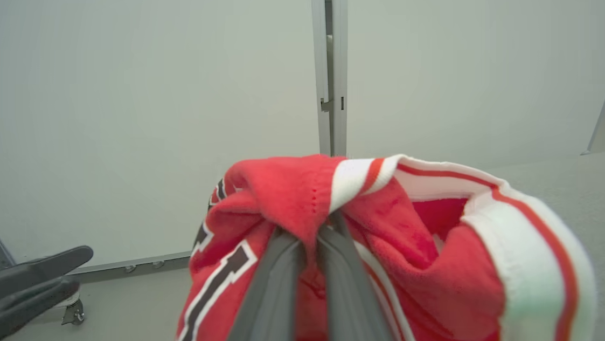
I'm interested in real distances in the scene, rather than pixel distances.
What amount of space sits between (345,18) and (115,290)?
101.9 cm

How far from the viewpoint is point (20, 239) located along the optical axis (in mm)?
715

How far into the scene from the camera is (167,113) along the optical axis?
659mm

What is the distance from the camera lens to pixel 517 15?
70.8 cm

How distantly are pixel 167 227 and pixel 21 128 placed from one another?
0.425 meters

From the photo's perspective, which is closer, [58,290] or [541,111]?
[58,290]

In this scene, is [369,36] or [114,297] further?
[114,297]

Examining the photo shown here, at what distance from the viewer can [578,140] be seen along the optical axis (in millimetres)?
913

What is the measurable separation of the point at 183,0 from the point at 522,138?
1.073 metres

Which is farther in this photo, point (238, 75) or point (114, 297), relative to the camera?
point (114, 297)

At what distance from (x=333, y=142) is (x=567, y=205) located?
51.4 centimetres

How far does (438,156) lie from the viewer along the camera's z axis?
2.679ft

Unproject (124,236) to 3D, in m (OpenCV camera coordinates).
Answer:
(-0.523, 0.193, 0.766)

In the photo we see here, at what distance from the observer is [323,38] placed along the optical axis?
0.663 metres

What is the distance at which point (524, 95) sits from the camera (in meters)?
0.808

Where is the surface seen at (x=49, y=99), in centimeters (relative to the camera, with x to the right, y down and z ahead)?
(-59.2, -16.8, 59.7)

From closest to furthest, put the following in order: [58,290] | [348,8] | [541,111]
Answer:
[58,290] → [348,8] → [541,111]

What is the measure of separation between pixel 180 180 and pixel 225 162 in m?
0.137

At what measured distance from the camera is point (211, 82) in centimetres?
65.0

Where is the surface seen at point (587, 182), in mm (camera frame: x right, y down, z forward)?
(522, 22, 464)

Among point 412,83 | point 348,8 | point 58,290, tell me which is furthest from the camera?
point 412,83

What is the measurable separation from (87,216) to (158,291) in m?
0.297

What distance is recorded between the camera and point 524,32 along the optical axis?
73.0 centimetres
